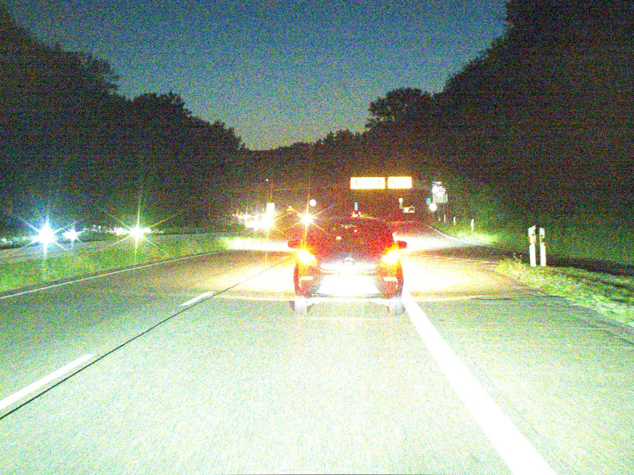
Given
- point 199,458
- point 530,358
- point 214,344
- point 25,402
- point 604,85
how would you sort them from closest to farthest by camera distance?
point 199,458
point 25,402
point 530,358
point 214,344
point 604,85

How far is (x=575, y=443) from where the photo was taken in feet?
30.1

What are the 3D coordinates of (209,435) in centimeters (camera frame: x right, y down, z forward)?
(-74, 136, 940)

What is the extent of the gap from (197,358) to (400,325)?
5182mm

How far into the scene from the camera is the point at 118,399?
1110 cm

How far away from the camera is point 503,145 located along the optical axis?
71082 millimetres

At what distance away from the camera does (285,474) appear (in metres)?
8.01

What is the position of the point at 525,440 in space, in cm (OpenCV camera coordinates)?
(143, 139, 933)

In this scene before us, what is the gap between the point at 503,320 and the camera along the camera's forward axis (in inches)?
781

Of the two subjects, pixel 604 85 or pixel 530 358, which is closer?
pixel 530 358

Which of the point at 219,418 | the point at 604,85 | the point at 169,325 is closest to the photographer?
the point at 219,418

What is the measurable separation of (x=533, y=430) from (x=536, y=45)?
6175cm

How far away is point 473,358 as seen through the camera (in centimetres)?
1466

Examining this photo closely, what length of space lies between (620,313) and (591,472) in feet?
42.0

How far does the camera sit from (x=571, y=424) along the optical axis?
1000cm

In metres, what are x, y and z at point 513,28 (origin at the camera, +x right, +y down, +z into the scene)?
(10.13, -10.73, 70.03)

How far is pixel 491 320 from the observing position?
1985 centimetres

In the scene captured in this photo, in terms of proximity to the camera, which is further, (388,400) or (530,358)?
(530,358)

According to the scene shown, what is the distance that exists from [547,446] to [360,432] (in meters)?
1.37

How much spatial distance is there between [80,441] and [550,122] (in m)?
54.6

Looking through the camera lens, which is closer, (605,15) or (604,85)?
(604,85)

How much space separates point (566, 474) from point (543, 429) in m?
1.68

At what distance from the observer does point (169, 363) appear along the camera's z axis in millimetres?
13797
